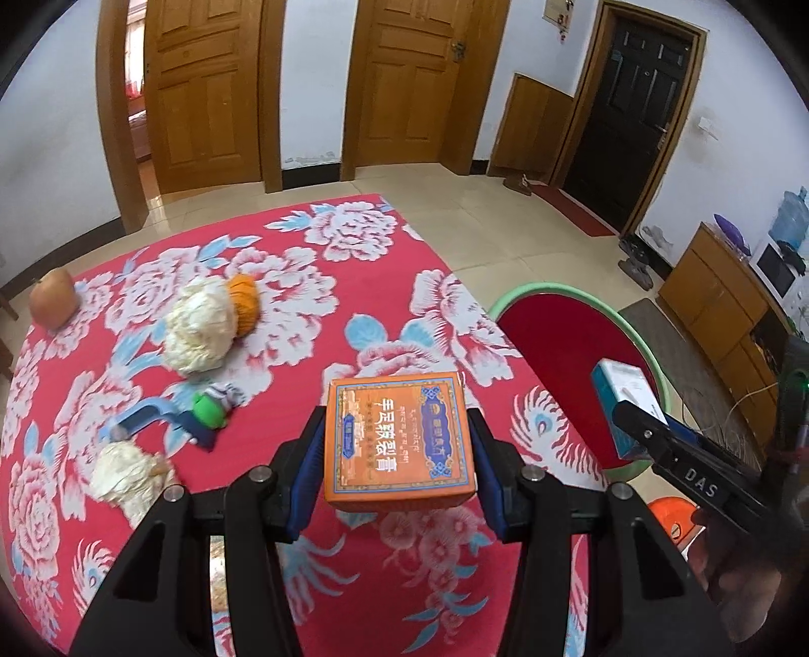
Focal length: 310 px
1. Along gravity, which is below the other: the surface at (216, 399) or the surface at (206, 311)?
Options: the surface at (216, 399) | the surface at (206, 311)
the surface at (216, 399)
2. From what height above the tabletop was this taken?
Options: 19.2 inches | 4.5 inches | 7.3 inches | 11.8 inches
7.3 inches
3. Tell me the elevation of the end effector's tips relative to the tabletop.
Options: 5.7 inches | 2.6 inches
2.6 inches
